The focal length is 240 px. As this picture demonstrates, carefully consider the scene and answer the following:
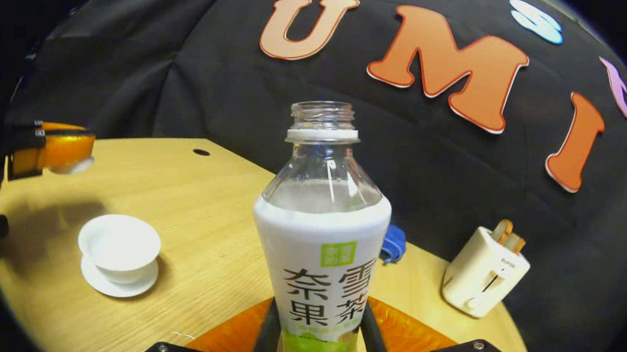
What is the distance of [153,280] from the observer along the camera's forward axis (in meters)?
0.180

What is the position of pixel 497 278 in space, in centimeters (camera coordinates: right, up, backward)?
(30.8, -18.3, -26.1)

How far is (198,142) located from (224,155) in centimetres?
15.5

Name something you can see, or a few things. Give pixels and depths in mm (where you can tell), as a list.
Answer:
- cream toaster (485, 272): 278 mm
- tall clear plastic bottle (321, 252)
- white porcelain teacup (119, 246)

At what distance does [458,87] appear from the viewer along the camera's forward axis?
41.7 cm

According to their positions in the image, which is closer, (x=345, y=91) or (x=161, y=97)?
(x=345, y=91)

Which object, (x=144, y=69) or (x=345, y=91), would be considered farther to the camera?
(x=144, y=69)

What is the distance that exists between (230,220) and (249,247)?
0.266ft

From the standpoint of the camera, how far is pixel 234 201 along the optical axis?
0.462 metres

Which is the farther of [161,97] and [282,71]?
[161,97]

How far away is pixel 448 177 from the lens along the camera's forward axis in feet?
1.543

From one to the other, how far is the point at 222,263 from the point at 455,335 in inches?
14.96

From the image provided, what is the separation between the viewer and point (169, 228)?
0.956ft

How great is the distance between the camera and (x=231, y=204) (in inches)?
17.43

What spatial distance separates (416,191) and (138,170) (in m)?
0.649

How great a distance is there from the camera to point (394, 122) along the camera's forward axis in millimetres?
506

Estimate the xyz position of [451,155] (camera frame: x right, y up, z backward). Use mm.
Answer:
(308, 60, -458)

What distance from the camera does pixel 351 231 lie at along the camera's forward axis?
7.3 cm
